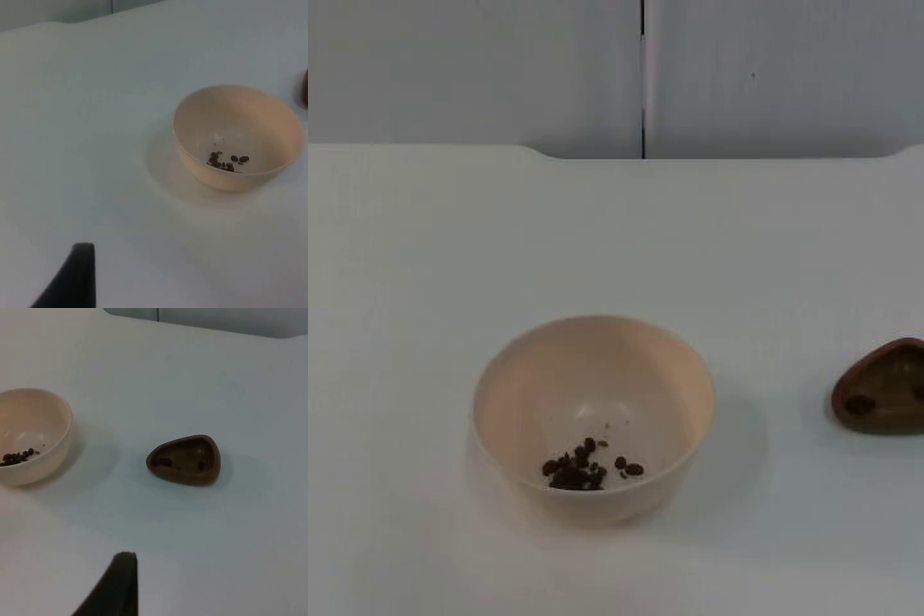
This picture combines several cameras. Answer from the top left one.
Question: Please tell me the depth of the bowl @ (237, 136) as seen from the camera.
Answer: The image puts the bowl @ (237, 136) at a depth of 0.528 m.

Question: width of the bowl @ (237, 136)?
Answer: The bowl @ (237, 136) has a width of 0.144 m.

